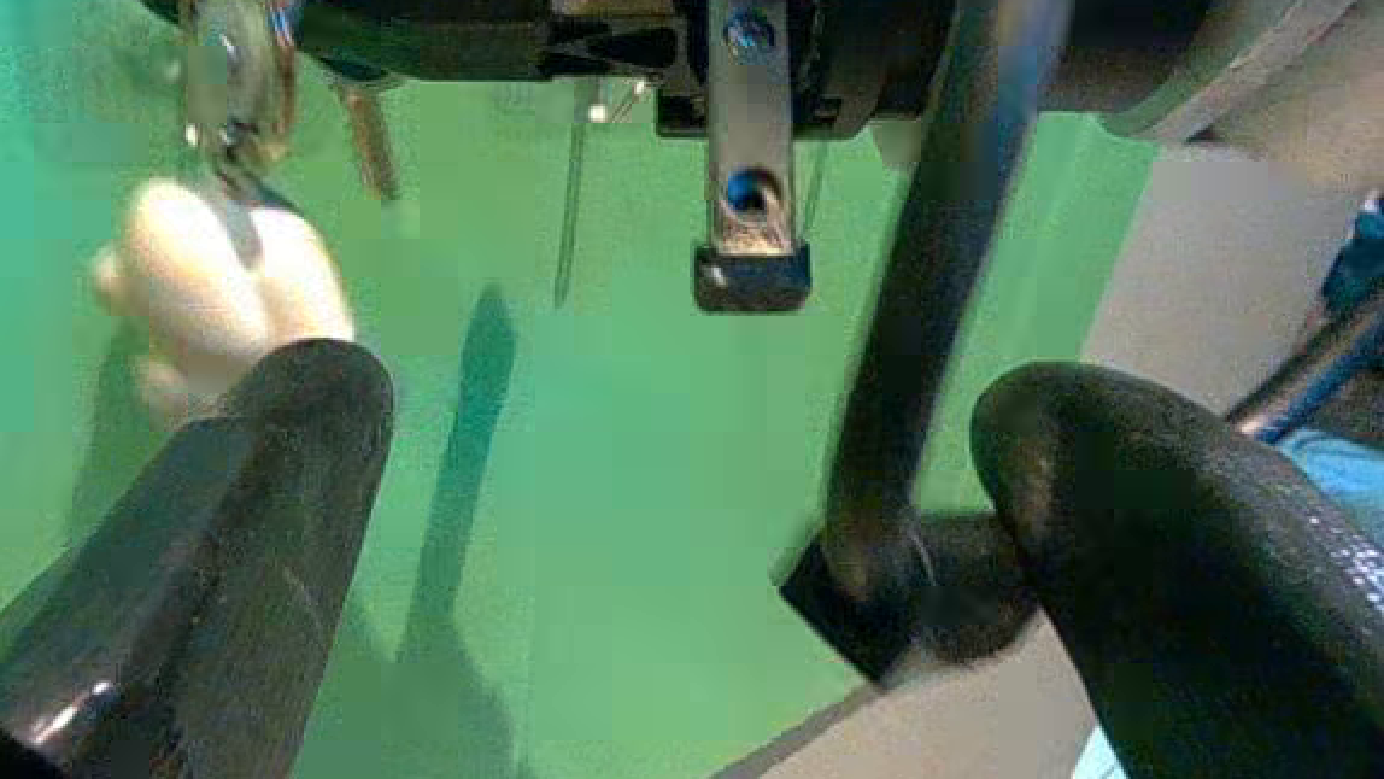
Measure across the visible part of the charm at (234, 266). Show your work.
Actual span ≈ 2.8 cm
Endpoints: (131, 319), (314, 227)
Apparent span = √((314 − 131)² + (319 − 227)²) = 205 px
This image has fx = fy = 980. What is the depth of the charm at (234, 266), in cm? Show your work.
Distance from the camera = focal length × actual span ÷ apparent span = 980 × 2.8 ÷ 205 = 13.4 cm
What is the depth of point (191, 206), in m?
0.13
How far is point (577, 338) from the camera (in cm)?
28.0
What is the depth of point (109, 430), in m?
0.20
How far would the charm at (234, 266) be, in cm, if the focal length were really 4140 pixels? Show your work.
Distance from the camera = focal length × actual span ÷ apparent span = 4140 × 2.8 ÷ 205 = 56.5 cm
